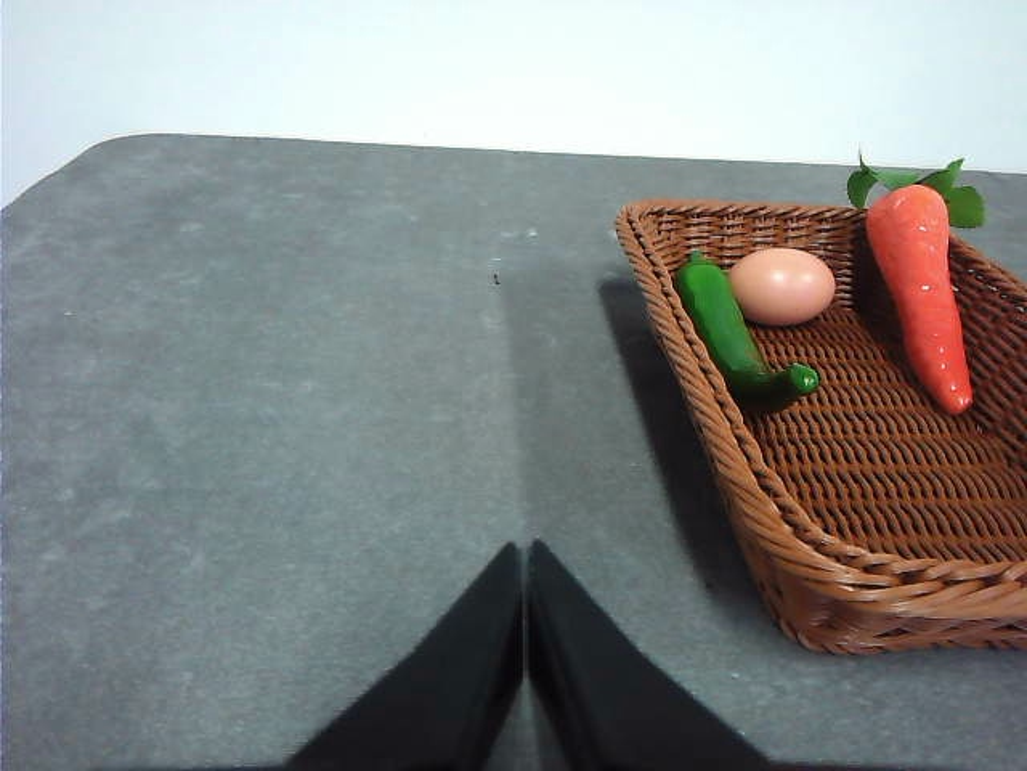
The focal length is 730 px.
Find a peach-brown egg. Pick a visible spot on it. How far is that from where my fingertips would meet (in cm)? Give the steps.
Where the fingertips would meet: at (531, 561), depth ~ 12.3 cm
Peach-brown egg: at (782, 285), depth ~ 40.2 cm
Forward = object depth - fingertip depth = 40.2 - 12.3 = 27.9 cm
Right of the fingertips ~ 14.0 cm
Down from the fingertips ~ -8.5 cm
Straight-line distance = sqrt(forward**2 + right**2 + down**2) = sqrt(27.9**2 + 14.0**2 + (-8.5)**2) = 32.4 cm
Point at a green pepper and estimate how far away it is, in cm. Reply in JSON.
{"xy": [730, 330], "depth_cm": 36.4}
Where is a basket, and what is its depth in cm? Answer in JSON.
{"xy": [755, 484], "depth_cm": 23.0}
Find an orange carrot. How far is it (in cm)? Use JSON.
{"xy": [923, 289], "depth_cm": 38.2}
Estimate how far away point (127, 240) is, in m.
0.500
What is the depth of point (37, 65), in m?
0.644
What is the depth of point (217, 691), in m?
0.232
